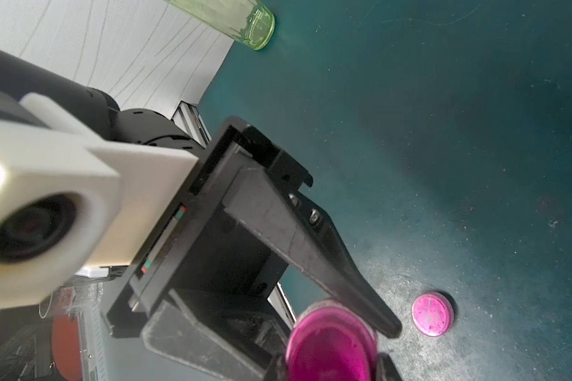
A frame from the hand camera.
- Set the gripper width for the pink lid at (433, 309): how wide is it? No need to be exact. Say it as you would aloud.
- four centimetres
- Find the distance between the pink lid at (433, 309) and the magenta lid at (332, 342). No need to be exact. Say it as you would aloud.
- twenty centimetres
- Where along the depth axis is the magenta lid at (332, 342), counting from the camera? No need to be exact. Say it as you would aloud.
- nine centimetres
- How far away from the viewer does the pink lid at (433, 309) sit? No need to be exact. Say it as you would aloud.
- twenty-six centimetres
